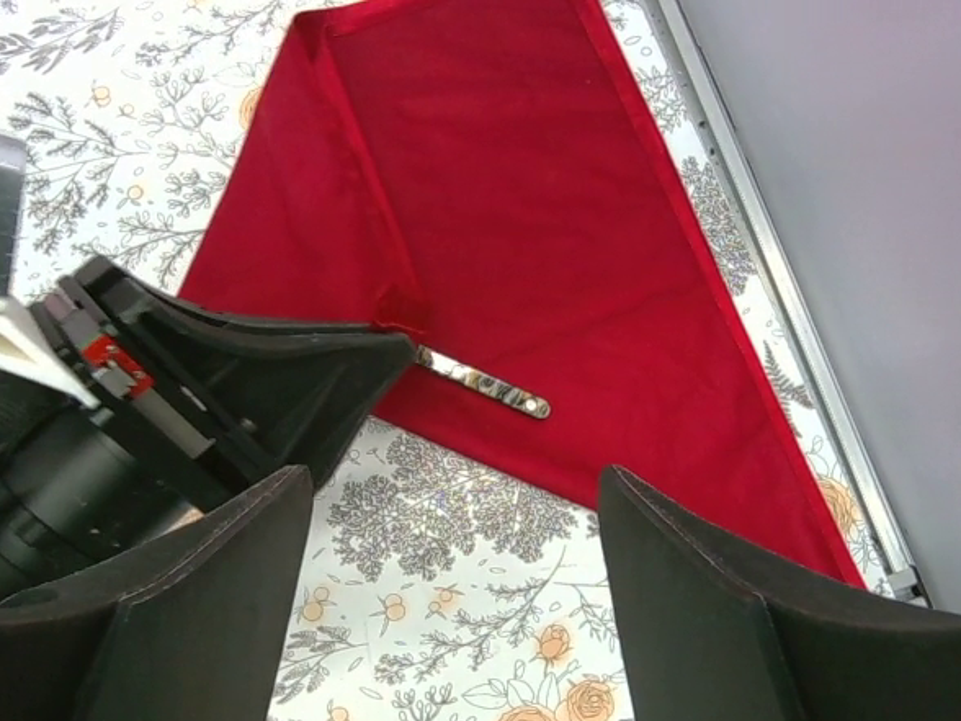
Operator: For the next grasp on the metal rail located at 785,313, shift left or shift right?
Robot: right
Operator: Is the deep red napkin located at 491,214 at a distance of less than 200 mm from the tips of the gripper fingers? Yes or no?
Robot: no
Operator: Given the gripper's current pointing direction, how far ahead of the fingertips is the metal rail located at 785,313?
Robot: 21.0 cm
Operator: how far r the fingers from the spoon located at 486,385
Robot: 22.7 cm
